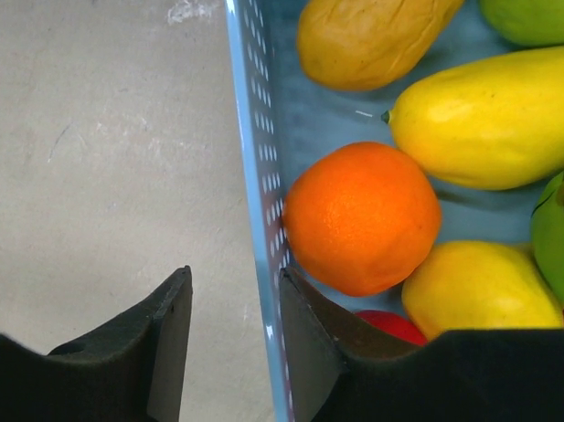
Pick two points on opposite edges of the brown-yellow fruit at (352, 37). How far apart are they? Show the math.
True size ≈ 6.5 cm
Opposite edges: (297, 37), (437, 37)
Apparent size = 437 − 297 = 140 px
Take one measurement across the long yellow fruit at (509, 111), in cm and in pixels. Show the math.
True size ≈ 6.1 cm
Opposite edges: (497, 55), (525, 184)
Apparent size = √((525 − 497)² + (184 − 55)²) = 132 px
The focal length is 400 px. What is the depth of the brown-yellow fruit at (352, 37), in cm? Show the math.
Distance from the camera = focal length × true size ÷ apparent size = 400 × 6.5 ÷ 140 = 18.6 cm
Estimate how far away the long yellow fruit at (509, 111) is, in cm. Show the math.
Distance from the camera = focal length × true size ÷ apparent size = 400 × 6.1 ÷ 132 = 18.5 cm
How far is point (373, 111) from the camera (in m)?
0.231
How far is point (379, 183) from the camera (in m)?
0.175
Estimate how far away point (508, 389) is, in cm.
3.1
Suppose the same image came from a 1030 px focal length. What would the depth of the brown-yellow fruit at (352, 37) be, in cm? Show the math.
Distance from the camera = focal length × true size ÷ apparent size = 1030 × 6.5 ÷ 140 = 47.8 cm
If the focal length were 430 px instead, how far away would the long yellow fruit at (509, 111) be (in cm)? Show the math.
Distance from the camera = focal length × true size ÷ apparent size = 430 × 6.1 ÷ 132 = 19.9 cm
